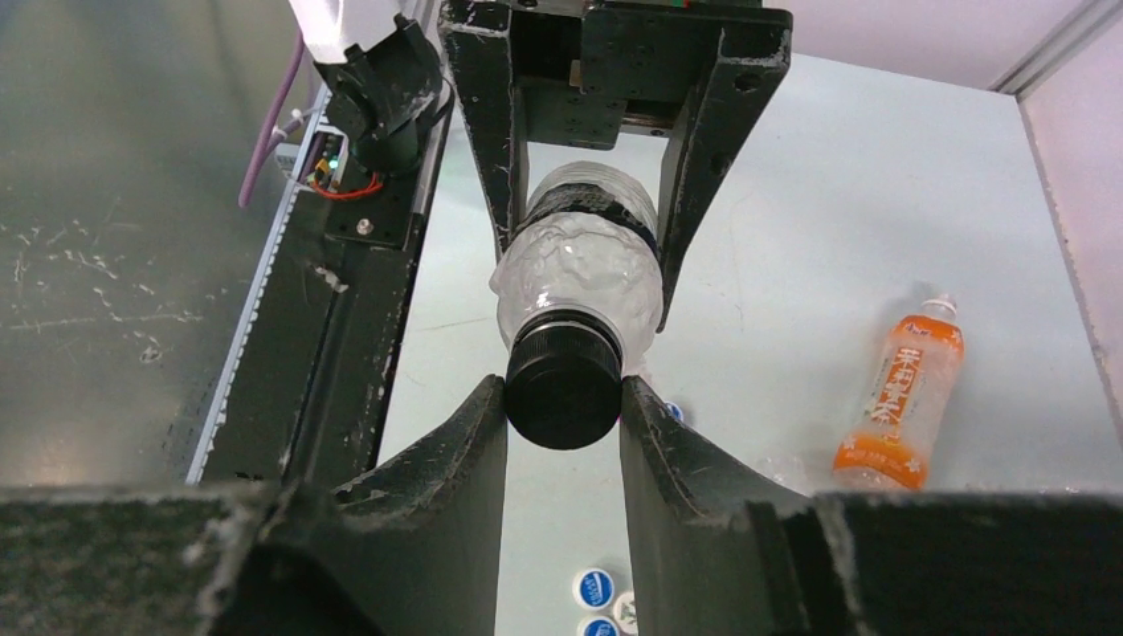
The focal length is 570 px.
Claim one: the black cap at pixel (x=563, y=390) is longer than the bottle at pixel (x=575, y=278). Claim two: the black cap at pixel (x=563, y=390) is shorter than the bottle at pixel (x=575, y=278). Which one can be rejected, claim two or claim one? Claim one.
A slot cut to match the width of the bottle at pixel (x=575, y=278) is used for the black cap at pixel (x=563, y=390). Is the slot too wide or too narrow for it? Too wide.
Were the two exactly the same model, which would appear bigger in this gripper's view, the white cap at pixel (x=617, y=608) or the black cap at pixel (x=563, y=390)? The black cap.
If a photographer sorted just the white cap at pixel (x=617, y=608) and the black cap at pixel (x=563, y=390) into near and far layers, would the black cap at pixel (x=563, y=390) go in the background or the foreground? The foreground.
